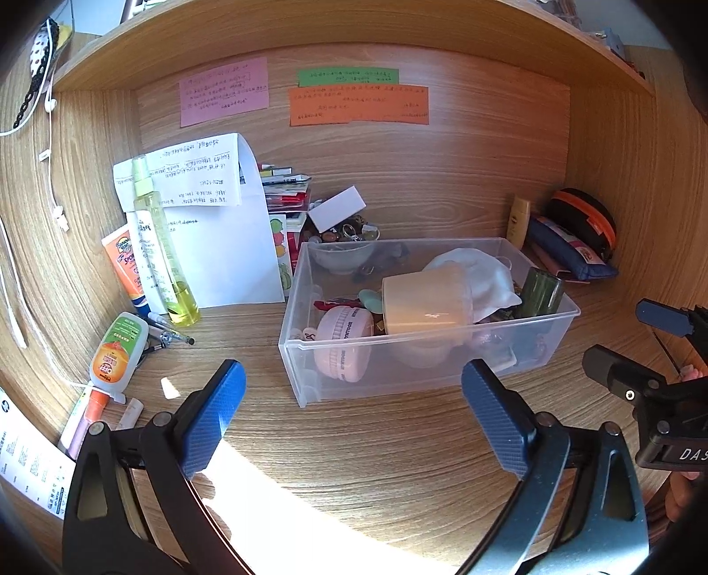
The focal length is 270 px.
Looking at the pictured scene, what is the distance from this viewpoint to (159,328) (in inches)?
11.32

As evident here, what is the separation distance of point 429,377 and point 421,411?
1.16 inches

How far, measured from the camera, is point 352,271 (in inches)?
12.88

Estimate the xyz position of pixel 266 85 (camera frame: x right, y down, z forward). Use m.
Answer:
(-0.128, -0.289, 0.299)

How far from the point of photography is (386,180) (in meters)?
0.40

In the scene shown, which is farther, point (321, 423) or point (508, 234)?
point (508, 234)

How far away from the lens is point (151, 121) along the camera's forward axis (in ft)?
0.94

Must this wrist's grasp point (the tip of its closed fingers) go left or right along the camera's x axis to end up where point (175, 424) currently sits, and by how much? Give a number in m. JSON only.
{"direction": "left", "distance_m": 0.053}

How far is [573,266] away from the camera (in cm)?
30.7

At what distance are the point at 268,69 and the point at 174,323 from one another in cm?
37.8

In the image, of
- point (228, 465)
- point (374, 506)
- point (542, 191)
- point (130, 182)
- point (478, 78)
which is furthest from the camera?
point (542, 191)

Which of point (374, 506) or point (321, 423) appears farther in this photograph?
point (321, 423)

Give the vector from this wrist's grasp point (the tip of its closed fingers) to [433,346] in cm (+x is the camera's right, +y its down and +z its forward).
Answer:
(5.6, 0.8, 5.2)

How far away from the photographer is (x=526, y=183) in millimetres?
414

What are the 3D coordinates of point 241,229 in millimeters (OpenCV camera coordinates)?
(-128, -64, 285)

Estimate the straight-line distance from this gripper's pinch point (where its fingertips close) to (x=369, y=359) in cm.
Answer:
5.8

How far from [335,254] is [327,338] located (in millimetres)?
135

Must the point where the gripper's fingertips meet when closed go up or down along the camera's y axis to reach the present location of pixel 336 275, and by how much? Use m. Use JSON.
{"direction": "up", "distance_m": 0.048}

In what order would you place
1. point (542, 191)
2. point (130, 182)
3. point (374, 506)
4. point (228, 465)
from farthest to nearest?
1. point (542, 191)
2. point (130, 182)
3. point (228, 465)
4. point (374, 506)

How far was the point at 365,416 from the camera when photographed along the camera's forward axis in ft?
0.67

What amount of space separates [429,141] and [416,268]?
0.21 m

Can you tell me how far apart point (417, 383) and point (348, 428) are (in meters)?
0.07

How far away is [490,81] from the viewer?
0.31 metres

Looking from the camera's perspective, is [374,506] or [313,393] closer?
[374,506]

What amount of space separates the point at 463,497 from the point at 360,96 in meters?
0.47

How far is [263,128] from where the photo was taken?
337mm

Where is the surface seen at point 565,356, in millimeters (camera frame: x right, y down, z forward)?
(235, 79, 229)
